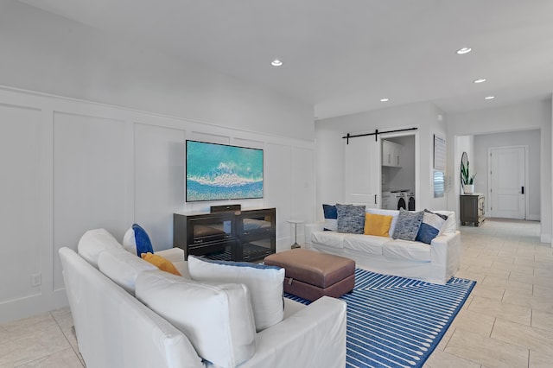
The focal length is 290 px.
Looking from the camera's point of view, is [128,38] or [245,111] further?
[245,111]

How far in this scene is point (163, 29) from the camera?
10.2 ft

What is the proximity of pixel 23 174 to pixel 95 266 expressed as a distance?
152 cm

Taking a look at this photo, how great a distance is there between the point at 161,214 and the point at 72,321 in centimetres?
139

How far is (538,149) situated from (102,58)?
36.6 feet

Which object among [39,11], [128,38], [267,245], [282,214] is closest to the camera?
[39,11]

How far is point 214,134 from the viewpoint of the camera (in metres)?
4.21

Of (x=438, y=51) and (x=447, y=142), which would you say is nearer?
(x=438, y=51)

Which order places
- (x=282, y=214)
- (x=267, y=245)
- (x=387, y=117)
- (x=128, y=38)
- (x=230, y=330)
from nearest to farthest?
(x=230, y=330) < (x=128, y=38) < (x=267, y=245) < (x=282, y=214) < (x=387, y=117)

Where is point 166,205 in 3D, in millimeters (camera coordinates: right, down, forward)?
(-1386, 266, 3668)

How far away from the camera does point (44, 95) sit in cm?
274

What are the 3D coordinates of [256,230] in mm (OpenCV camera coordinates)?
(-297, 675, 4258)

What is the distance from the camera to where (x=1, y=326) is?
249 cm

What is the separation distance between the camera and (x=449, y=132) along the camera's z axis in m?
7.03

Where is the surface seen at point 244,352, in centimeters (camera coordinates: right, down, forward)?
(-12, 62, 108)

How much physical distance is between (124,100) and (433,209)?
19.3 ft

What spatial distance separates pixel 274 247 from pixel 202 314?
3477mm

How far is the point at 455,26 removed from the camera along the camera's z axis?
3.01 metres

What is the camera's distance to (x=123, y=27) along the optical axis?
120 inches

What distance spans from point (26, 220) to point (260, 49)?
3.01m

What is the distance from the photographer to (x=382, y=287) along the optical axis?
3395mm

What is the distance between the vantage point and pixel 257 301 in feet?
4.52

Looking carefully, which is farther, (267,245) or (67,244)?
(267,245)
